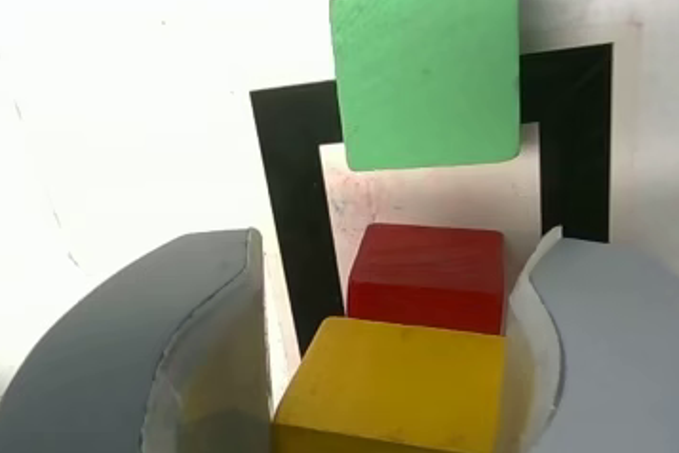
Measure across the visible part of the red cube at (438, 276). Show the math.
True size: about 3.9 cm
Endpoints: (351, 267), (505, 283)
Size in the image = sqrt((505 - 351)^2 + (283 - 267)^2) = 155 px
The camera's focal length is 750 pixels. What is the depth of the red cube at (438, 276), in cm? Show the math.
Depth = focal length * true size / size in the image = 750 * 3.9 / 155 = 18.9 cm
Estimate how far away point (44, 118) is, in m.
0.24
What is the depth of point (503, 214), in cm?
21.5
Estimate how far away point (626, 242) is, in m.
0.21
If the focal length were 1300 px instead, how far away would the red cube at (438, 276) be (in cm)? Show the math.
Depth = focal length * true size / size in the image = 1300 * 3.9 / 155 = 32.7 cm
